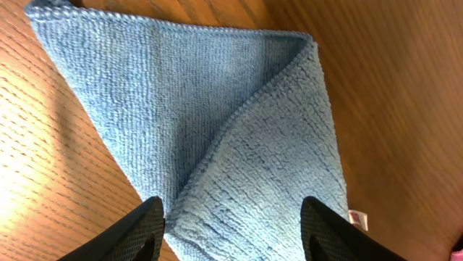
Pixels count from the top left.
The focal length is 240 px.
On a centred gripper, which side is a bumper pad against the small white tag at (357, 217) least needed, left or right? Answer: Left.
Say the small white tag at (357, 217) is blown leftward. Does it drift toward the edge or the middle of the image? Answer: The middle.
